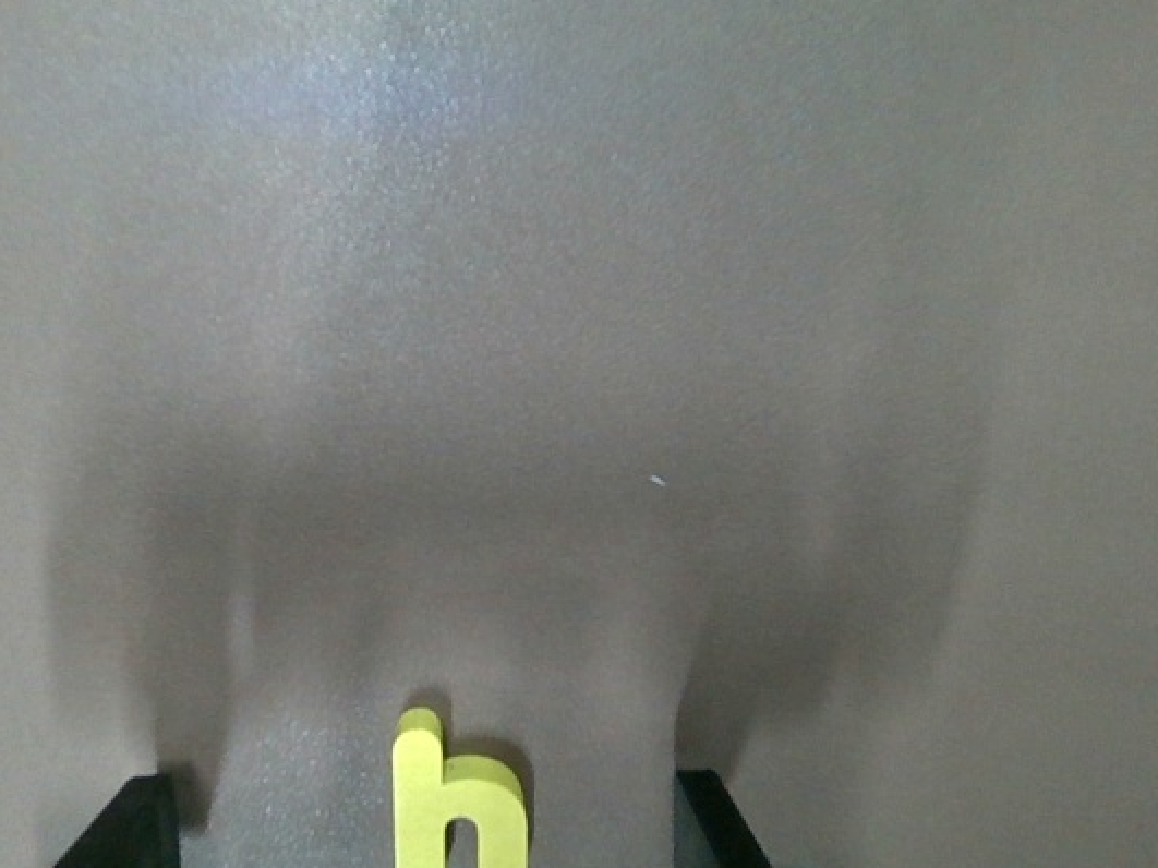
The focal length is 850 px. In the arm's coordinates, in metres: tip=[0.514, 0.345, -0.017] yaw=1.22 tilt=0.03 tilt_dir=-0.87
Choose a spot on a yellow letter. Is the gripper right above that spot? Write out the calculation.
Yellow letter: at (441, 790)
Spot straight below the gripper: (426, 783)
Error right in the picture: about 0.004 m
Error up in the picture: about 0.010 m
Picture right, in the arm's axes = (cos(yaw), sin(yaw)) = (cos(1.22), sin(1.22)) = (0.344, 0.939)
Picture up, in the arm's axes = (-sin(yaw), cos(yaw)) = (-0.939, 0.344)
Move = error right * picture right + error up * picture up = 0.004 * (0.344, 0.939) + 0.010 * (-0.939, 0.344) = (-0.008, 0.007) m
Goal = tip + move = (0.514, 0.345) + (-0.008, 0.007) = (0.506, 0.352) m
Length of the move = sqrt((-0.008)^2 + 0.007^2) = 0.011 m
Lined up (within 0.02 m)? 0.011 < 0.02, so yes
